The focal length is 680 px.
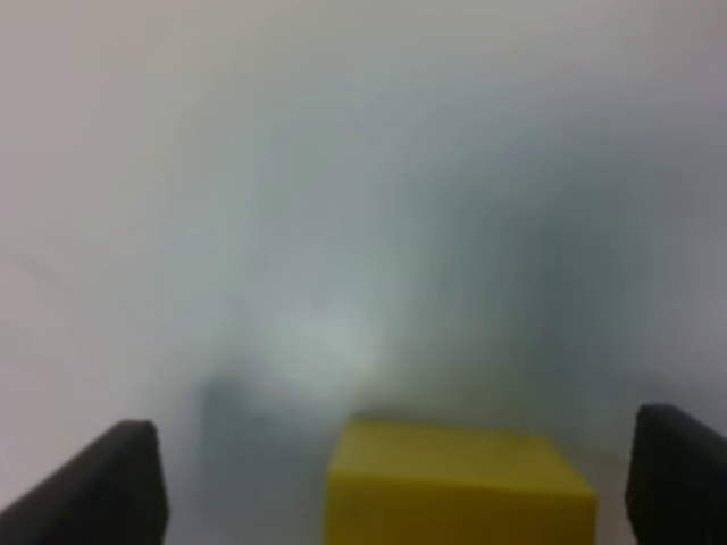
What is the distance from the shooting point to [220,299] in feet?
0.490

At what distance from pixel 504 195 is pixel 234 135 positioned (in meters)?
0.061

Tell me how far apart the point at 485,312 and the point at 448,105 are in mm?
45

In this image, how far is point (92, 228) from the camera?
153 millimetres

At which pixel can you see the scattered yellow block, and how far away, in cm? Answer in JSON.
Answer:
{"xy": [459, 489], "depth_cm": 10.7}

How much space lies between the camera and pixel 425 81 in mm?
148

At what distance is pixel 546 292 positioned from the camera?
0.465ft

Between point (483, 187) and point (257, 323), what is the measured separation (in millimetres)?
56

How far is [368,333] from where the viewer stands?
5.72 inches

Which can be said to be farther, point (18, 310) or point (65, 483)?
point (18, 310)

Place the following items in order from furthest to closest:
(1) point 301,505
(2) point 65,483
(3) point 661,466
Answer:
(1) point 301,505 → (3) point 661,466 → (2) point 65,483

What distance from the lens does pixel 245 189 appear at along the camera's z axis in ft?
0.496

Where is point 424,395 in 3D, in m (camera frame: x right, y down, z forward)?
(0.013, 0.025, 0.143)

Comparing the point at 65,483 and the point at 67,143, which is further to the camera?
the point at 67,143

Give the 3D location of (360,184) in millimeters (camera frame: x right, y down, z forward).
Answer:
(0, -20, 148)

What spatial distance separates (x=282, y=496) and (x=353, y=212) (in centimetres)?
6.2

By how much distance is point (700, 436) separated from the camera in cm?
10.4

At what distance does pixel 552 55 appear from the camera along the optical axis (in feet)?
0.472
